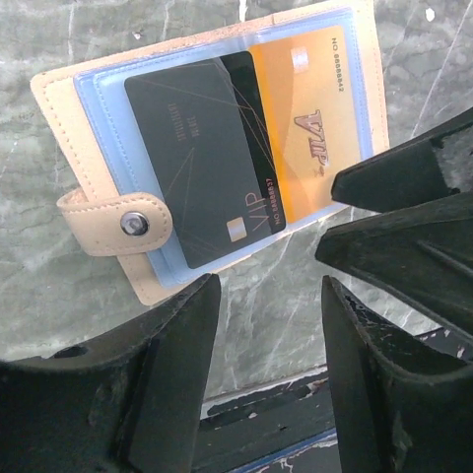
### Between saying the card holder @ (x=102, y=148) is on the photo's right and saying it is on the photo's left, which is accurate, the first or the second? Answer in JSON.
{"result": "the second"}

### Suppose you stand behind the camera facing the same way. Which shoulder, left or right, is the card holder @ (x=102, y=148) farther from? Answer in JSON.
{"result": "right"}

